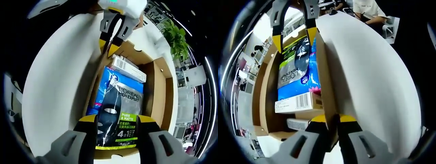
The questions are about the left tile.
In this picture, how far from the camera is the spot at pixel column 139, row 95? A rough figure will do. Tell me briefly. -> Looks like 194 millimeters.
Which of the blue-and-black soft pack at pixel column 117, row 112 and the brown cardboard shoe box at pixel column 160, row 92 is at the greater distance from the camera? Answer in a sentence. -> I'd go with the brown cardboard shoe box.
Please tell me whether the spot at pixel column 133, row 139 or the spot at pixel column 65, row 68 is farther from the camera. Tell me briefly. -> The spot at pixel column 65, row 68, by depth.
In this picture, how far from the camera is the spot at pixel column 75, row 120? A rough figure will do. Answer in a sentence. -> It's about 152 millimeters away.
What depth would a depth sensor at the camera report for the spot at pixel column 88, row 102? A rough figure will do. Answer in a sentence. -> It's about 147 millimeters away.
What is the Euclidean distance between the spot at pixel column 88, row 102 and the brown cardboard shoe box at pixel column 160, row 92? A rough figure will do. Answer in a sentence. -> It comes to 230 millimeters.
